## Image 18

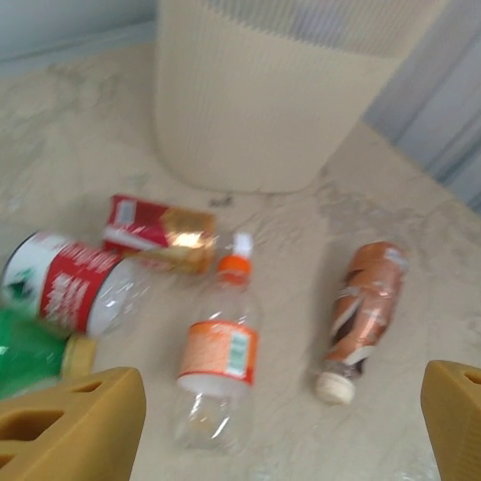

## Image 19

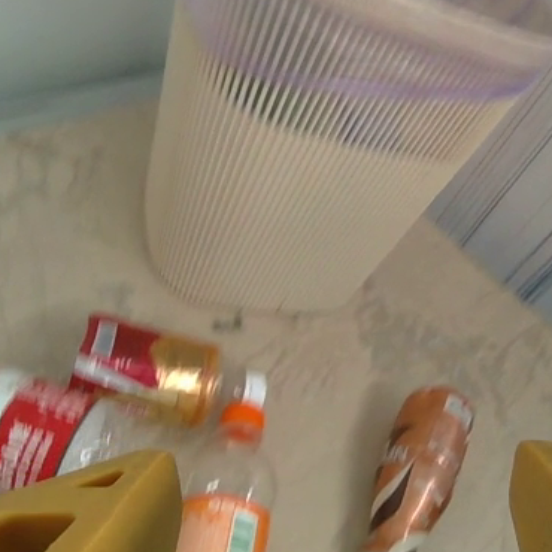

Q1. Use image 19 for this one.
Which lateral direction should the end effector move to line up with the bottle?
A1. right

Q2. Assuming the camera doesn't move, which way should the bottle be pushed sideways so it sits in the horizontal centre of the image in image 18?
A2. right

